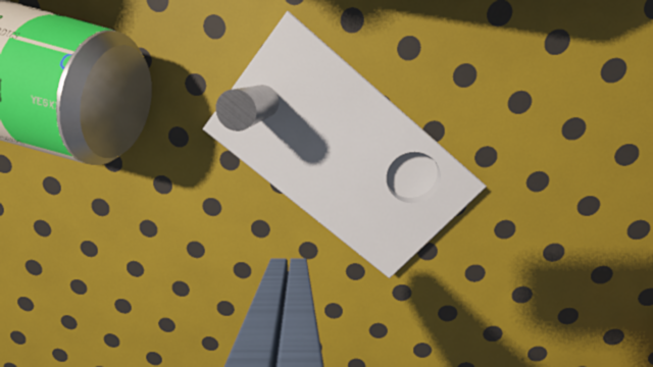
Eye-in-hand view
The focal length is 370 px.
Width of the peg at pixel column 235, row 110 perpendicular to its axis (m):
0.014
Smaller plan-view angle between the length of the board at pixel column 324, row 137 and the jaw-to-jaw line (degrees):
40
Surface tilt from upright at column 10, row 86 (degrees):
85
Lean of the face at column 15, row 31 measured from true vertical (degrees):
44
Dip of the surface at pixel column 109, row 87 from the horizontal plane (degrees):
90
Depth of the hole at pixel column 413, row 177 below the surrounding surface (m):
0.007
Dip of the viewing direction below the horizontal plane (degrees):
72
